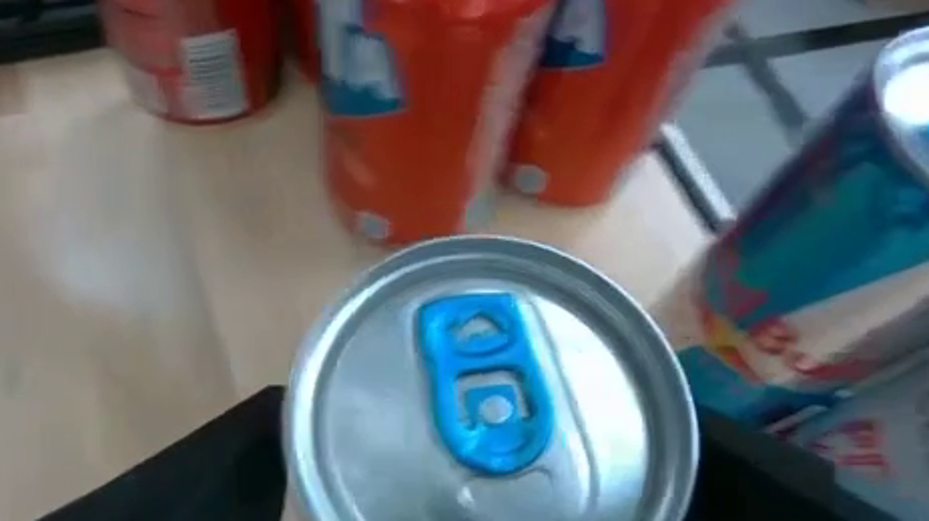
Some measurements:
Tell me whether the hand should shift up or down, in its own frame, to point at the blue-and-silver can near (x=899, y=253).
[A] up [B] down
A
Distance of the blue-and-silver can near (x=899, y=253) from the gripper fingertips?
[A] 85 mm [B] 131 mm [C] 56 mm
A
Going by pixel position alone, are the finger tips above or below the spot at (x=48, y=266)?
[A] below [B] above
A
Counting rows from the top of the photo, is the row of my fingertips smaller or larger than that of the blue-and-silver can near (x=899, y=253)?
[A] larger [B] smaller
A
